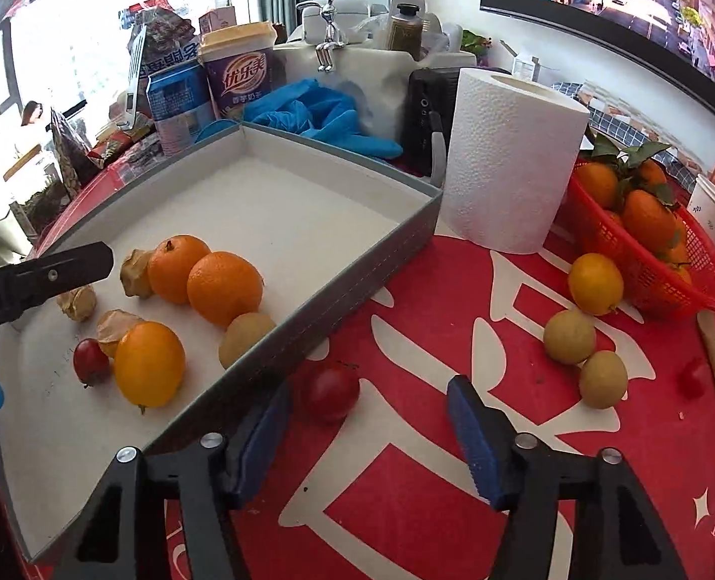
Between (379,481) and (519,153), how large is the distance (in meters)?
0.163

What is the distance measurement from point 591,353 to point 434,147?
14.9cm

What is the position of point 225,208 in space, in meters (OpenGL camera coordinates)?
(-0.097, 0.060, -0.208)

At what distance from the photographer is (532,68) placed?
1.062 meters

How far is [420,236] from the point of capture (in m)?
0.160

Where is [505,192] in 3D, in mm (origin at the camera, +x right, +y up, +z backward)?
(81, 54, -150)

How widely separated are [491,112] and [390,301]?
0.361ft

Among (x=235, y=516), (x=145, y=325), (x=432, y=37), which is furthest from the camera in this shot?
(x=432, y=37)

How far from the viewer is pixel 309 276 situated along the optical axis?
163 millimetres

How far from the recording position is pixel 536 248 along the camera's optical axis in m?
0.174

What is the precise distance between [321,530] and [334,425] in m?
0.043

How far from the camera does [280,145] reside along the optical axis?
22.5 cm

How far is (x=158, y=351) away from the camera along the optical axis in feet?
0.336

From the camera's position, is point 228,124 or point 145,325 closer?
point 145,325

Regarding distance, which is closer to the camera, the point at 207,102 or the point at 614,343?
the point at 614,343

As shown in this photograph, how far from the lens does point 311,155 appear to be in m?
0.208

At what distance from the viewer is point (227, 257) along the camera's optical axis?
0.125 m
